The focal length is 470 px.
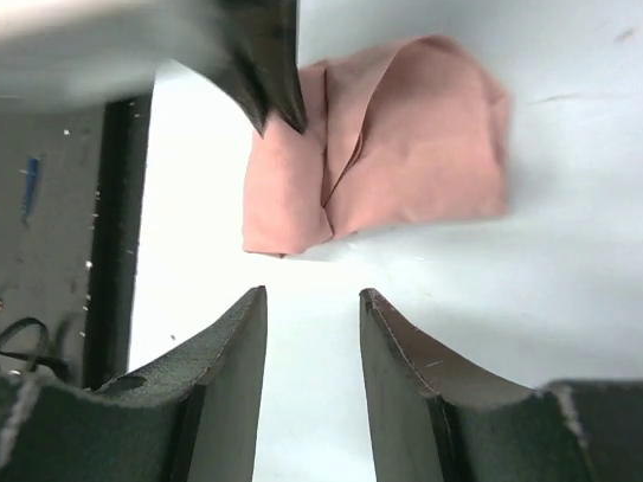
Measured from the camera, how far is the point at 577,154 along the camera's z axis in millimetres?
203

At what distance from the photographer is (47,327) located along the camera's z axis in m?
0.30

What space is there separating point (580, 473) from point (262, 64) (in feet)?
0.53

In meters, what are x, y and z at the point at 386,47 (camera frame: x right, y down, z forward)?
(0.031, -0.091, 0.219)

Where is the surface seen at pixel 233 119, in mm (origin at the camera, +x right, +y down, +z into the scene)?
(-50, -70, 264)

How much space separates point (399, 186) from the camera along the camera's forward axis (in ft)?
0.69

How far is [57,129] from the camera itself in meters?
0.31

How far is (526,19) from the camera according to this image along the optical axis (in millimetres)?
213

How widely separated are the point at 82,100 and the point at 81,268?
0.363 feet

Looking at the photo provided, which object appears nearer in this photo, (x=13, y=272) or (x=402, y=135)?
(x=402, y=135)

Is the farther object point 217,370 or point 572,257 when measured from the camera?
point 572,257

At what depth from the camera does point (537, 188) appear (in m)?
0.21

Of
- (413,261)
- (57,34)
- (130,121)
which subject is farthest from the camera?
(130,121)

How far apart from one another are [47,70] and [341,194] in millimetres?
155

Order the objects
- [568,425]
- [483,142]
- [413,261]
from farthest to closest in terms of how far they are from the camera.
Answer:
1. [413,261]
2. [483,142]
3. [568,425]

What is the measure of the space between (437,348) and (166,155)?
23.1cm

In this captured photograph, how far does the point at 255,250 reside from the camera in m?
0.23

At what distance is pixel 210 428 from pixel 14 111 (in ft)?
1.11

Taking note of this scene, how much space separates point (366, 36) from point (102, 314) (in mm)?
234

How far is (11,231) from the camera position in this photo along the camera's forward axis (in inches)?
12.38

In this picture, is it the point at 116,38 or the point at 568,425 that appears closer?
the point at 568,425

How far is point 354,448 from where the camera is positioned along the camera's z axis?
0.23 m

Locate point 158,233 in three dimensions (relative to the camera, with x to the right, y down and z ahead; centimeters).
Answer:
(-9.9, -0.4, 27.8)
